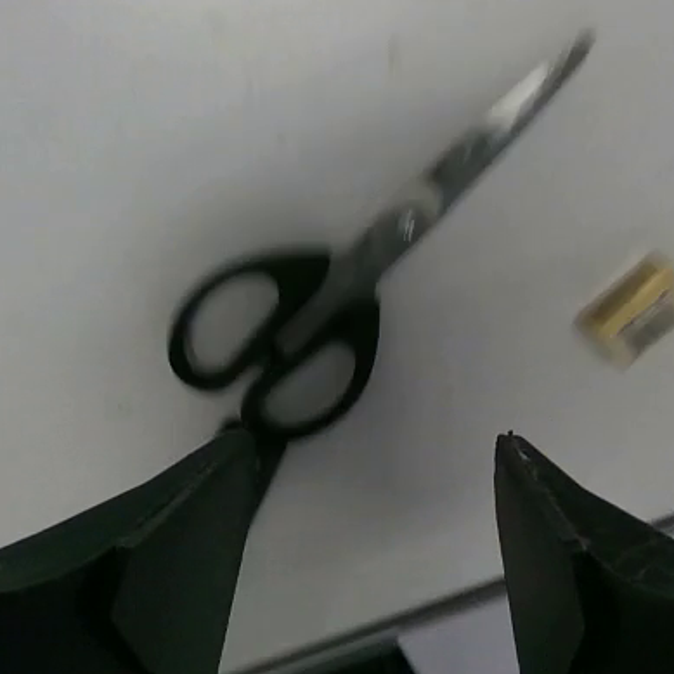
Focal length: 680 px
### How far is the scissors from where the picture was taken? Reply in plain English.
The estimated depth of the scissors from the camera is 21.7cm.

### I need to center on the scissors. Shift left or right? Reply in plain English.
With the gripper as reference, the scissors sits to the left.

